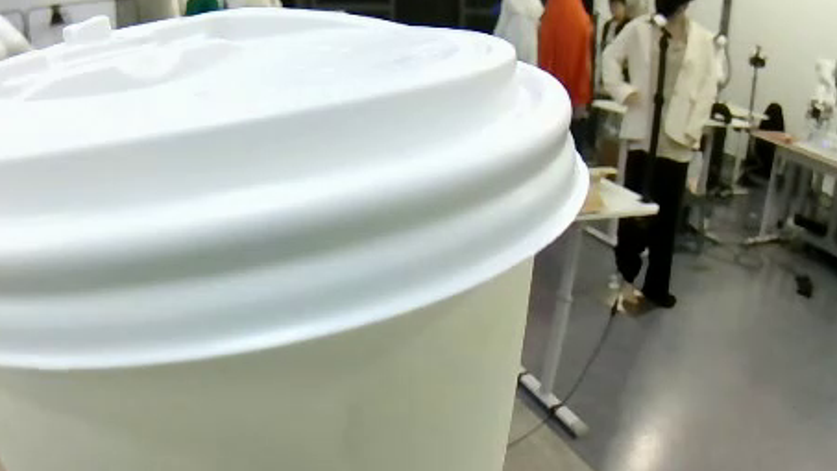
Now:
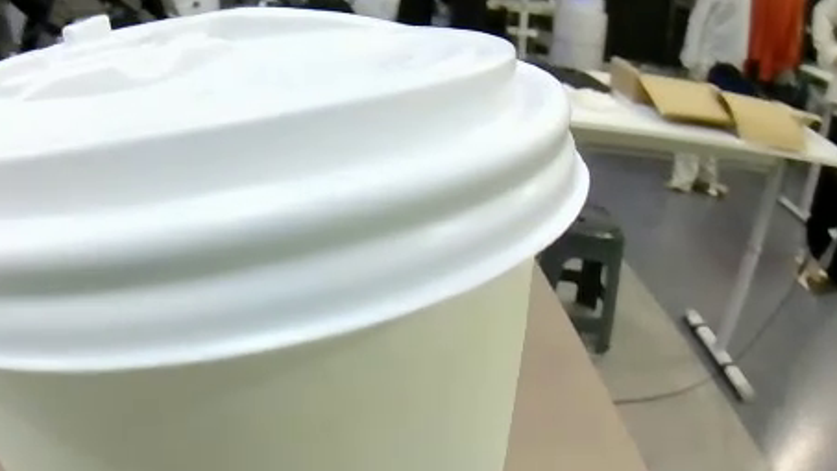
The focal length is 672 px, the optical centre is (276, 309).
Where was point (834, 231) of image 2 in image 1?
[644, 253]
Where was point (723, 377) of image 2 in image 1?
[554, 419]
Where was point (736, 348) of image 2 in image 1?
[563, 388]
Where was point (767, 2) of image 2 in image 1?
[552, 46]
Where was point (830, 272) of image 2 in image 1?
[645, 291]
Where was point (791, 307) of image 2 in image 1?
[613, 334]
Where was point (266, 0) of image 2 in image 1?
hidden
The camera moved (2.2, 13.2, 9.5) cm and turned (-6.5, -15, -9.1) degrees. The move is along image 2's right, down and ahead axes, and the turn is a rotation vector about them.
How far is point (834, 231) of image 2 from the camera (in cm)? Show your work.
Same point in image 1: (644, 253)
Lens distortion: too large to triangulate
Depth ≈ 245.8 cm
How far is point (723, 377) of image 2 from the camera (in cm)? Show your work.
Same point in image 1: (554, 419)
Lens distortion: too large to triangulate
Depth ≈ 194.4 cm
